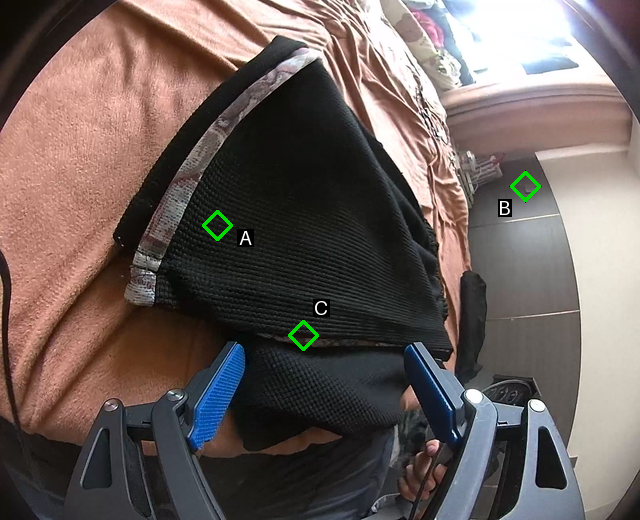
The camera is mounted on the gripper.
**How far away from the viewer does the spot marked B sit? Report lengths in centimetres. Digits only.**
133.8

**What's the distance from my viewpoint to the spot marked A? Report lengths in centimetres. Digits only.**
10.9

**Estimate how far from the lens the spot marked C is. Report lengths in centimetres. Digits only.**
13.2

